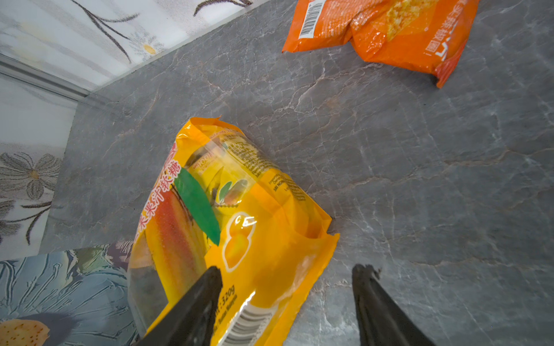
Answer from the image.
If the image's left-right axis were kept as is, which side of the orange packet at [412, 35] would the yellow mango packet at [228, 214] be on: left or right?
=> Left
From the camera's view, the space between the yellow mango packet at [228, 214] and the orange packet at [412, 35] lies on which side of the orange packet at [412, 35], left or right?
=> Left
